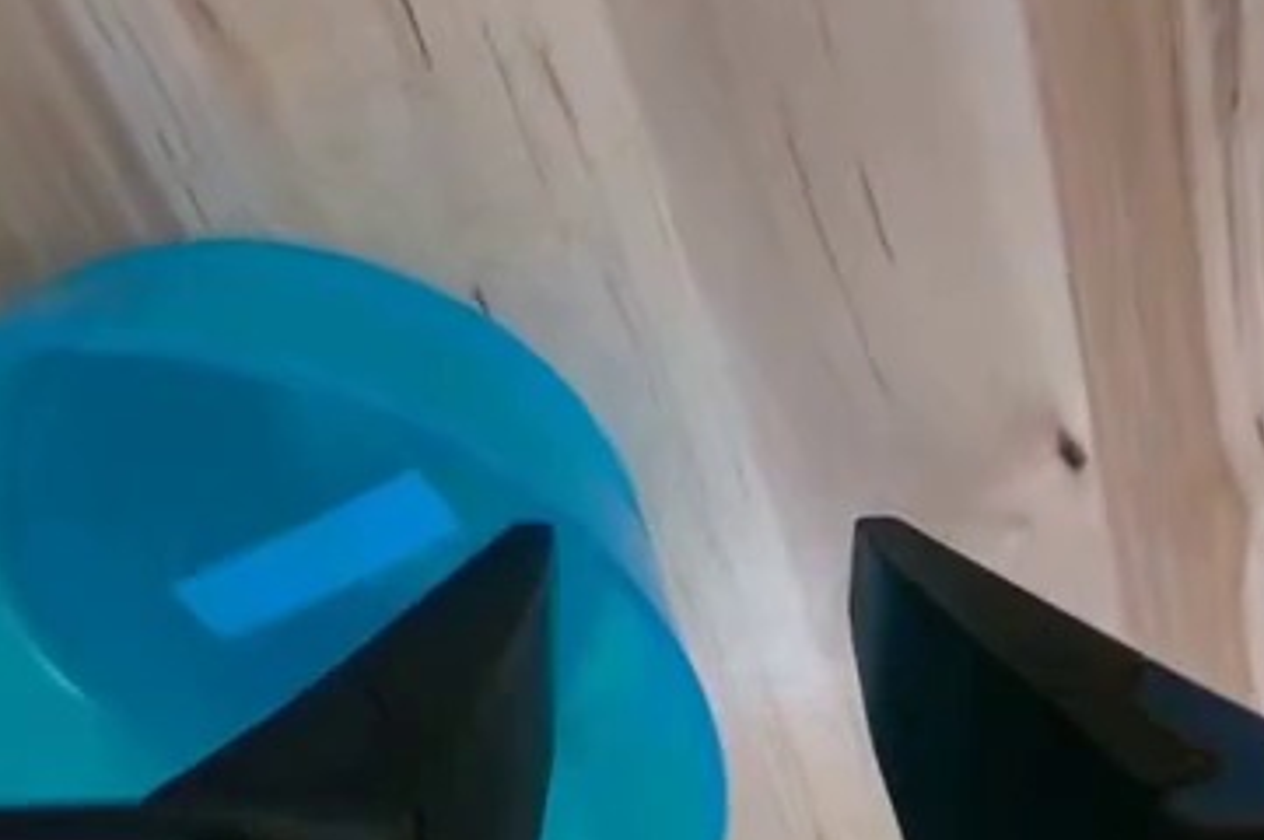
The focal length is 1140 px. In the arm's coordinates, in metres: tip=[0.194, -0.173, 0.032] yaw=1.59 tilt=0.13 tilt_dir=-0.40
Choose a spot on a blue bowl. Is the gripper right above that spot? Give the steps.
Blue bowl: pixel (54, 533)
Going straight down, the gripper lands at: (710, 359)
Error right in the image ≈ -0.095 m
Error up in the image ≈ -0.031 m
Image right, in the arm's axes = (cos(yaw), sin(yaw)) = (cos(1.59), sin(1.59)) = (-0.019, 1.000)
Image up, in the arm's axes = (-sin(yaw), cos(yaw)) = (-1.000, -0.019)
Move = error right × image right + error up × image up = -0.095 × (-0.019, 1.000) + (-0.031) × (-1.000, -0.019) = (0.033, -0.094) m
New position = tip + move = (0.194, -0.173) + (0.033, -0.094) = (0.227, -0.267) m
Length of the move = √(0.033² + (-0.094)²) = 0.100 m
Lined up (within 0.02 m)? 0.100 ≥ 0.02, so no
